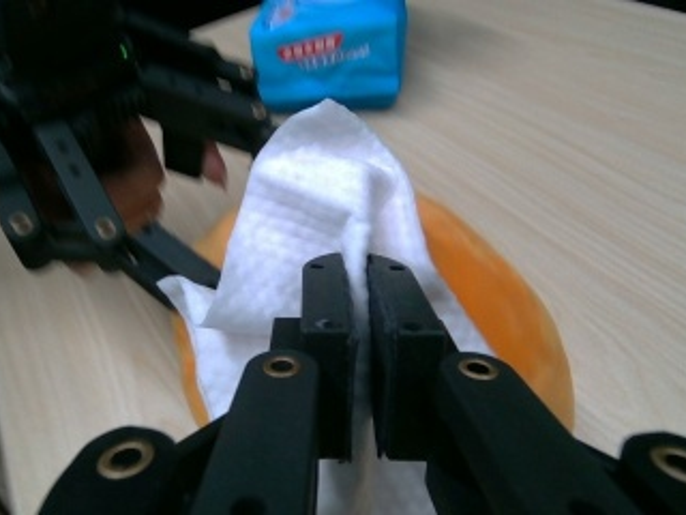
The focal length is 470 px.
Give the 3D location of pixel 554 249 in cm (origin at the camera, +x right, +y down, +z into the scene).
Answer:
(11.4, -0.4, 26.2)

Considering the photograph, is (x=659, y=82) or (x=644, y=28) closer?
(x=659, y=82)

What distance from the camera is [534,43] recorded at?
42.0cm

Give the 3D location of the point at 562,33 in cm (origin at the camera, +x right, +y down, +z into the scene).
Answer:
(19.5, -20.0, 43.0)

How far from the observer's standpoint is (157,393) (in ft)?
0.707

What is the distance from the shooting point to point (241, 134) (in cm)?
17.6

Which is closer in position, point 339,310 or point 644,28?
point 339,310

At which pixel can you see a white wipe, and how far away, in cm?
[324,202], 12.6 cm

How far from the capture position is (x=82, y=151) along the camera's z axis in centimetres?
15.8

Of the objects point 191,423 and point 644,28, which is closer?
point 191,423

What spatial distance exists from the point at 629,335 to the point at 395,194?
153 millimetres

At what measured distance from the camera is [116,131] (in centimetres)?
18.6

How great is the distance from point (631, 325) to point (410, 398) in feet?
0.651

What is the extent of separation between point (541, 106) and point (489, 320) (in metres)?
0.278

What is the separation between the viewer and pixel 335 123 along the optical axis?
5.81 inches

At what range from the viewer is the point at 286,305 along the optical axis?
11.6 centimetres

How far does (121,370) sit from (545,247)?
232 mm

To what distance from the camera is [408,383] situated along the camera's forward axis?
74 mm
